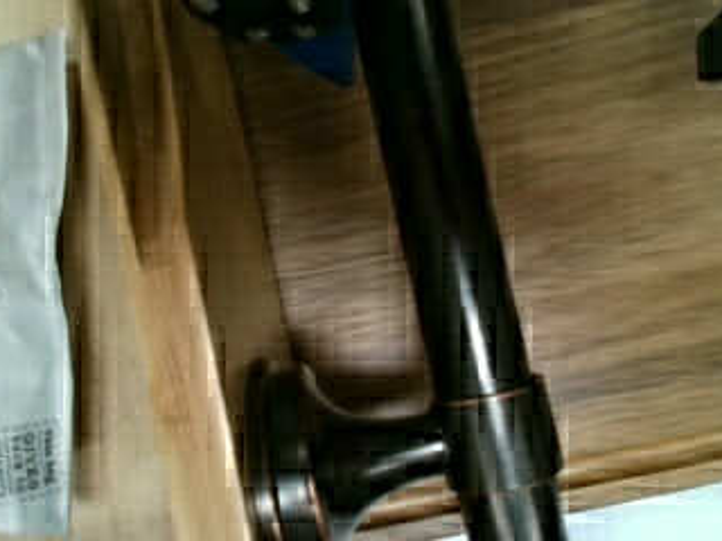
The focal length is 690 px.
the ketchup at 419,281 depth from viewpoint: no ketchup in this image
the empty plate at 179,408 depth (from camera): not in this picture
depth at the handle at 443,226: 14 cm
